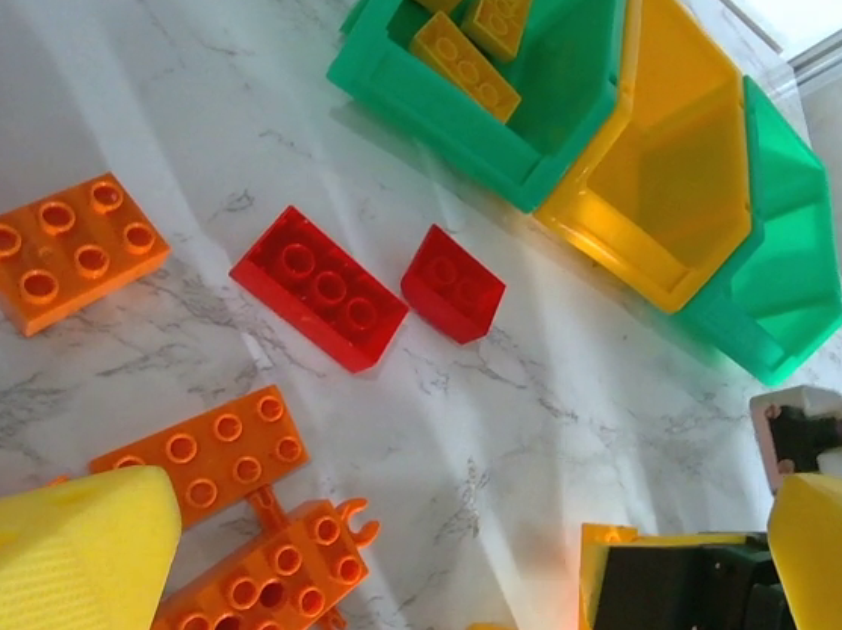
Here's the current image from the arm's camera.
Along the camera's left-right direction, which way would the orange brick at (61, 251) have to move to get closer to the yellow lego at (440, 46): right or left? right
If a background remover erased everything farther away than the nearer of the orange brick at (61, 251) and the yellow lego at (440, 46), would the orange brick at (61, 251) survive? yes
From the camera's view, which of the two is not the rightmost: the yellow lego at (440, 46) or the orange brick at (61, 251)? the orange brick
